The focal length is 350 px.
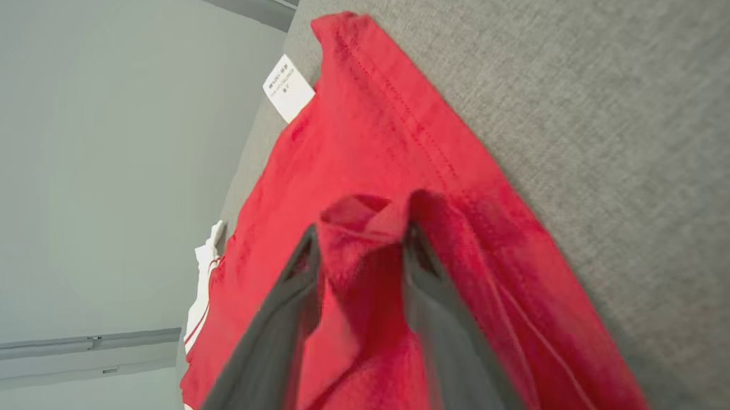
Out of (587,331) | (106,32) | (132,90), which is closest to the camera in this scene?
(587,331)

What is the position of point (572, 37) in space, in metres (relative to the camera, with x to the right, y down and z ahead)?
(0.059, -0.047, 0.099)

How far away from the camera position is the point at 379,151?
0.158 m

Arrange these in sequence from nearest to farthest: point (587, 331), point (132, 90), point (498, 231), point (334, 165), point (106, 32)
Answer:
point (587, 331)
point (498, 231)
point (334, 165)
point (106, 32)
point (132, 90)

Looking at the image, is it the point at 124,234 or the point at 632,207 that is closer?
the point at 632,207

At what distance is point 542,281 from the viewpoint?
0.330ft

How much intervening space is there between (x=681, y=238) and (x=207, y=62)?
0.625 meters

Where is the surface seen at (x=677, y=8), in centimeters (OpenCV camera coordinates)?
(7.4, -4.6, 8.0)

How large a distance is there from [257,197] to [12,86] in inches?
19.98

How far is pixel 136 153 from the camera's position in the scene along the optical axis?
0.614 meters

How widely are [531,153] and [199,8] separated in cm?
55.8

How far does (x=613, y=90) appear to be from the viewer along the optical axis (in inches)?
3.54

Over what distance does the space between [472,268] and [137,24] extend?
58.9cm

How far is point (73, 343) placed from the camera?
89.3 cm

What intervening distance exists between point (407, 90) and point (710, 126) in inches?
3.89

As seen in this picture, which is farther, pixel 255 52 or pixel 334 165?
pixel 255 52

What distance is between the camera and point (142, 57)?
0.509 meters

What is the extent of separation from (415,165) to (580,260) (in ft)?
0.222

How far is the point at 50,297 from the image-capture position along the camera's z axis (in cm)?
77.0

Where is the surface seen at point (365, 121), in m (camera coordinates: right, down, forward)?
(0.000, -0.040, 0.166)

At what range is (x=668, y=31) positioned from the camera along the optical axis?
0.082 meters

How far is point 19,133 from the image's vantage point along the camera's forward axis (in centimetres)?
51.0

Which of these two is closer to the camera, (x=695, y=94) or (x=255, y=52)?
(x=695, y=94)
